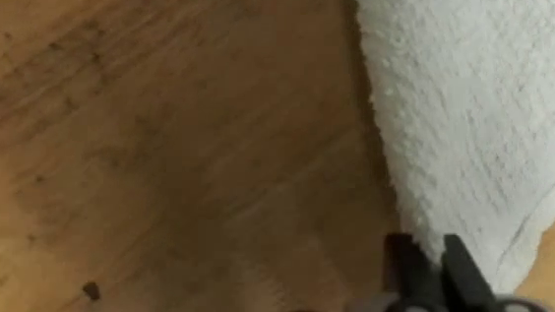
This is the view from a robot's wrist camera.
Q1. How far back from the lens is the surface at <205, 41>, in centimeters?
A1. 21.2 centimeters

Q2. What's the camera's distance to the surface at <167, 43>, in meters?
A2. 0.211 meters

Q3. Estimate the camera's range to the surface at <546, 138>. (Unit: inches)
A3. 8.1 inches

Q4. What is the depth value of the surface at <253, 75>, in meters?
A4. 0.216 meters

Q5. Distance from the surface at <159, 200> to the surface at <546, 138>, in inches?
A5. 4.6 inches

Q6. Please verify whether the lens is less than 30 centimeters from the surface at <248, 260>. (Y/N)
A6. Y

